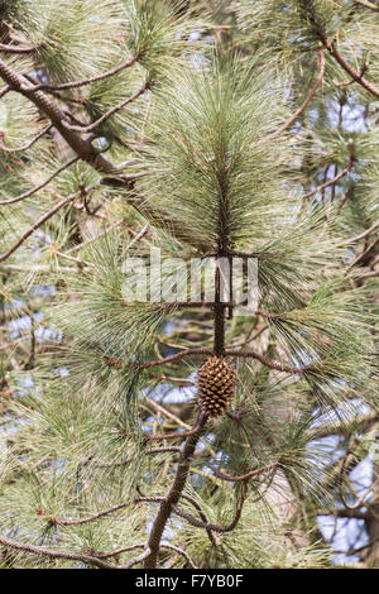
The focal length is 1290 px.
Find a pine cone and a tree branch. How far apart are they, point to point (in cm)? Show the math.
Pine cone: pixel (215, 386), depth: about 254.4 cm
Tree branch: pixel (173, 493), depth: about 277.7 cm
Offset across the image: about 26.1 cm
Depth offset = 277.7 - 254.4 = 23.3 cm
Straight-line distance = sqrt(offset across the image^2 + depth offset^2) = sqrt(26.1^2 + 23.3^2) = 35.0 cm
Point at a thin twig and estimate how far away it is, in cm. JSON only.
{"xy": [100, 513], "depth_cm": 278.0}
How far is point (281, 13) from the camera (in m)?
3.274
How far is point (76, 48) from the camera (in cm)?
311.5
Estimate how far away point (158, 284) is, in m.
2.639
